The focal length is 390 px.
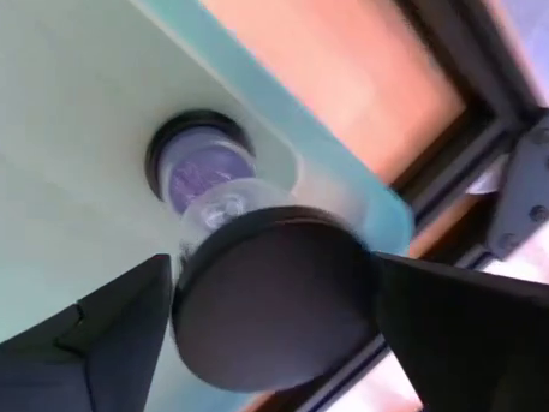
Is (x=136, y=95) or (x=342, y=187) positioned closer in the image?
(x=136, y=95)

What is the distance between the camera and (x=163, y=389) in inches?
8.29

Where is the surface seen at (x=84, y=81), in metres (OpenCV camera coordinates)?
(-0.071, -0.047, 0.138)

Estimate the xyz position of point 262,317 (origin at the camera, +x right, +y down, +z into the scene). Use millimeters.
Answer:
(-3, 23, 80)

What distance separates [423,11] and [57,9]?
0.442ft

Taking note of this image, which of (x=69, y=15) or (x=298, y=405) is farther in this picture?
(x=298, y=405)

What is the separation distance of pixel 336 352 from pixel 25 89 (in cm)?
13.6

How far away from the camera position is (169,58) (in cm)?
14.4

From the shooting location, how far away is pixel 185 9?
0.136m

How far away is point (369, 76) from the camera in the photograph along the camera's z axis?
17.2 centimetres

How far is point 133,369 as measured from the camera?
0.076 m

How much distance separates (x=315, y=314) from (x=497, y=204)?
0.532 ft

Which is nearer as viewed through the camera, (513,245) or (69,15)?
(69,15)

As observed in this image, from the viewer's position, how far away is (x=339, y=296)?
3.35 inches

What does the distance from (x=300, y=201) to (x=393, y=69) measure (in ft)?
0.232

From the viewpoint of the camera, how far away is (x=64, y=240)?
161mm

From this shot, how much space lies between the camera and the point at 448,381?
0.250 ft
